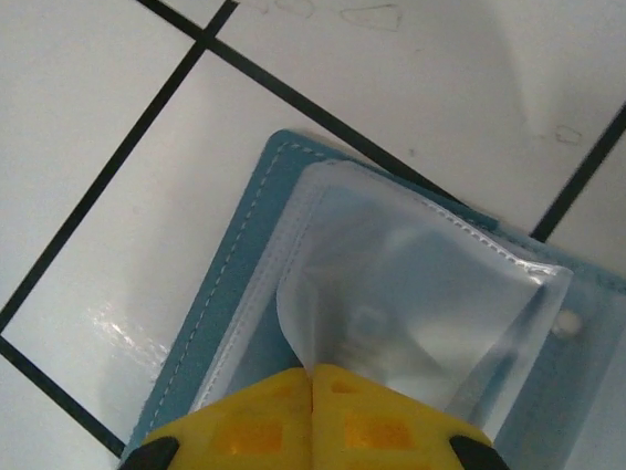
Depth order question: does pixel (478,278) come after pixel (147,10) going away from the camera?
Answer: no
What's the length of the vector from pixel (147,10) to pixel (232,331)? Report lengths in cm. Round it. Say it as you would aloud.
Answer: nine centimetres
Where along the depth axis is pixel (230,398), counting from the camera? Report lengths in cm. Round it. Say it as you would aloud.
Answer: eight centimetres
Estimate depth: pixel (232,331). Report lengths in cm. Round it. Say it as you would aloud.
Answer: eleven centimetres
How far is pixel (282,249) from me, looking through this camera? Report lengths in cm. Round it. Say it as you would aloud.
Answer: eleven centimetres
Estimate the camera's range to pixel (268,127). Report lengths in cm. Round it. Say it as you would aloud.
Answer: eleven centimetres
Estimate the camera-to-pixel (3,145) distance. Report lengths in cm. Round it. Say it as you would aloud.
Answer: twelve centimetres
